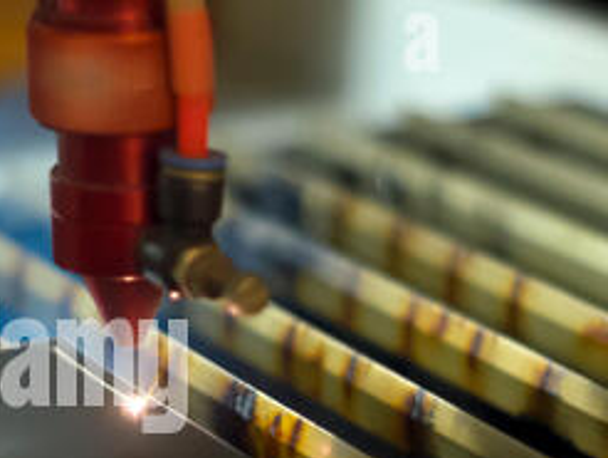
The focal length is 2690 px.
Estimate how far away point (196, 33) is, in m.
0.44
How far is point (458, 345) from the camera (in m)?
0.56
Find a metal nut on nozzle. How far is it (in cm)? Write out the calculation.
Position in the image: (221, 280)
Endpoints: (179, 258), (268, 303)
Apparent size = √((268 - 179)² + (303 - 258)²) = 100 px
Actual size ≈ 1.7 cm
Depth = focal length · actual size / apparent size = 2690 · 1.7 / 100 = 45.7 cm
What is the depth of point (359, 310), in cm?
59.1
